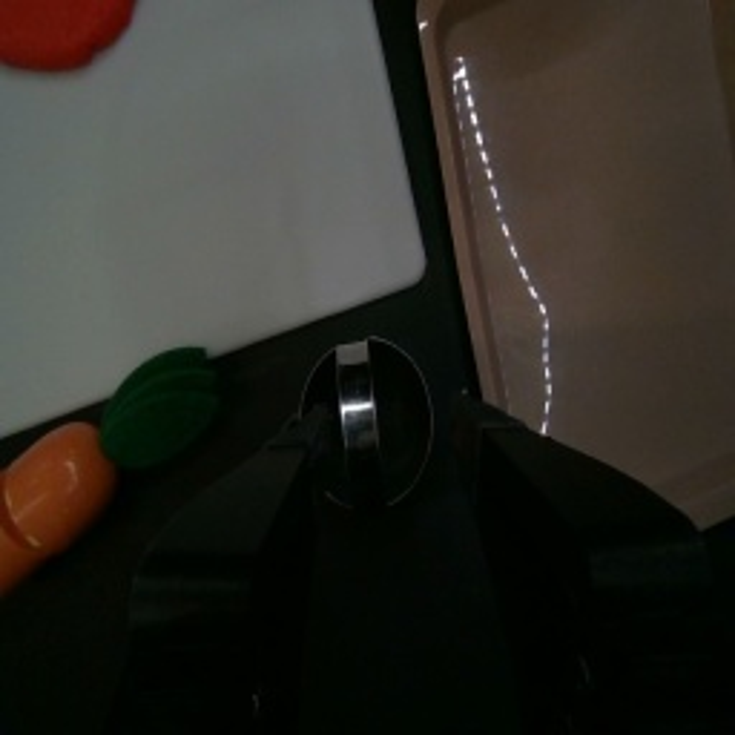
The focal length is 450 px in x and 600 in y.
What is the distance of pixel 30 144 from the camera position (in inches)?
8.29

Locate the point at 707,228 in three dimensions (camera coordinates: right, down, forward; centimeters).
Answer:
(15.8, -4.8, 20.8)

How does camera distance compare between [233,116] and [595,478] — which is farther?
[233,116]

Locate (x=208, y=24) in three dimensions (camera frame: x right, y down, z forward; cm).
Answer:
(-7.6, -12.0, 21.0)

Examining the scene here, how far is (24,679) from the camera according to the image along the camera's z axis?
0.684 ft

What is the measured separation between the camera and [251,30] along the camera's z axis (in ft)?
0.690

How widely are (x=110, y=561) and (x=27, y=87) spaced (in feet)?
0.564

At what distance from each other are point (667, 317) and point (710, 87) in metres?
0.084

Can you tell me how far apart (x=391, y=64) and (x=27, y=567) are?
0.231 metres

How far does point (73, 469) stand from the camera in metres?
0.190

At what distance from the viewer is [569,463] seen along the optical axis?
0.095 m

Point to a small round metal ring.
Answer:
[351,403]

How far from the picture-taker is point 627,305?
20.8cm

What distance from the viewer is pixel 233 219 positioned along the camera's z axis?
0.209 m

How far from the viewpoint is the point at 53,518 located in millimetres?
187

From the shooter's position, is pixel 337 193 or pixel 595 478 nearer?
pixel 595 478

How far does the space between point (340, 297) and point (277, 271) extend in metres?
0.031
